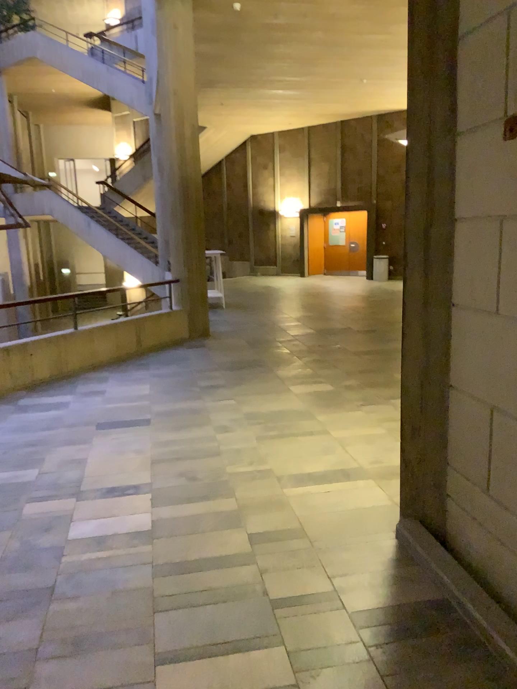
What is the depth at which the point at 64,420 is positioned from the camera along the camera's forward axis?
4992 mm

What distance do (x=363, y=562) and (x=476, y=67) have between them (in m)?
2.28

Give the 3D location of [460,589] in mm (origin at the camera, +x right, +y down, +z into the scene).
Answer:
(864, 1075, 2436)

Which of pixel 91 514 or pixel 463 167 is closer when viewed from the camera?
pixel 463 167

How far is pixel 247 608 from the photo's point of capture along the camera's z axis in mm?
2457

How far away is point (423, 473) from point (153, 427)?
2.44m

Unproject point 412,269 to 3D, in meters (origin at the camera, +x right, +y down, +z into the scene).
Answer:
(0.77, -0.34, 2.86)

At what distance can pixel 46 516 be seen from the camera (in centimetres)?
330

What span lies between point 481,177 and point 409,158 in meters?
0.41

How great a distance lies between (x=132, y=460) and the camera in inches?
160

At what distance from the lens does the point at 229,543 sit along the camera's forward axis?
2965mm

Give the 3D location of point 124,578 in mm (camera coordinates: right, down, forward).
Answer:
(-627, 1137, 2691)

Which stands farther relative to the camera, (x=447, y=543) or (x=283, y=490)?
(x=283, y=490)

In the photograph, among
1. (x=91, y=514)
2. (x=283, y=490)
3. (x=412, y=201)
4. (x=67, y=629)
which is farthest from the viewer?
(x=283, y=490)

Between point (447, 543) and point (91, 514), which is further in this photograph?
point (91, 514)

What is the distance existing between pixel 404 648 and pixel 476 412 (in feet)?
3.42

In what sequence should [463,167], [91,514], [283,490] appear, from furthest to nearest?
[283,490] > [91,514] > [463,167]

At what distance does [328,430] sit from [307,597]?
209 cm

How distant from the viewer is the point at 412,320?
2916mm

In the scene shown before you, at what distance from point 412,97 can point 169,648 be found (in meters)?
2.62

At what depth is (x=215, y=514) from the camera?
3277mm

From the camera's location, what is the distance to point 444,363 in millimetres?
2840

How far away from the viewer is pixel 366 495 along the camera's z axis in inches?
135
